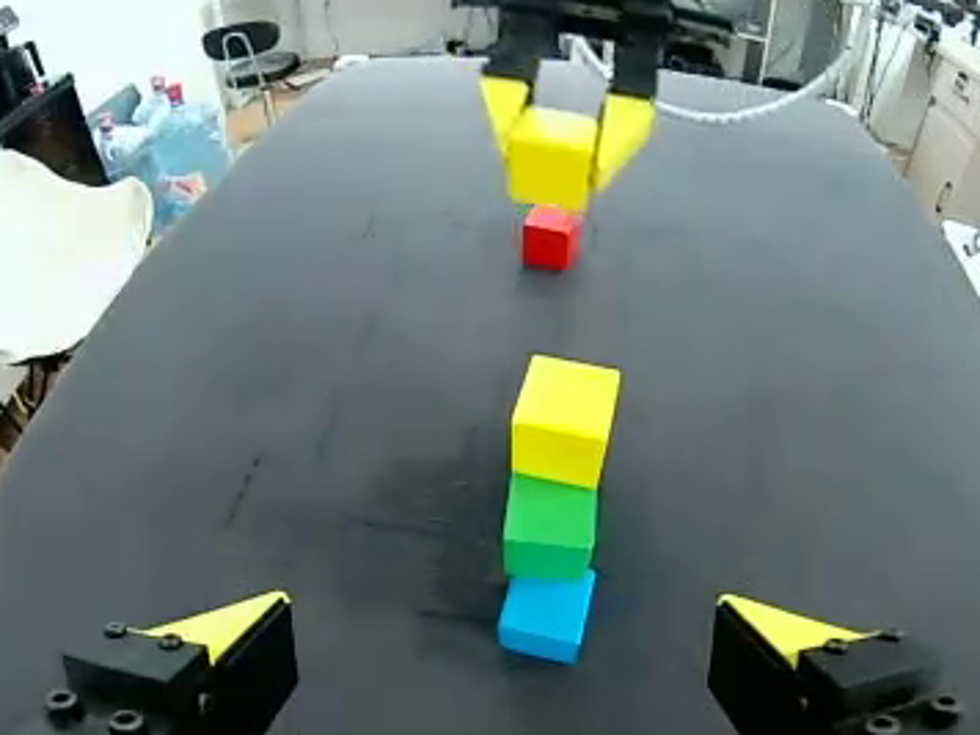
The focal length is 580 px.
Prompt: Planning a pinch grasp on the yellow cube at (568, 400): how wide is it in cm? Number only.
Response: 3.1

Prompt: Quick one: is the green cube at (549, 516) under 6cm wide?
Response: yes

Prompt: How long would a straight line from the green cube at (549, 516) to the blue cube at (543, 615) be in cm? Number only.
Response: 3.9

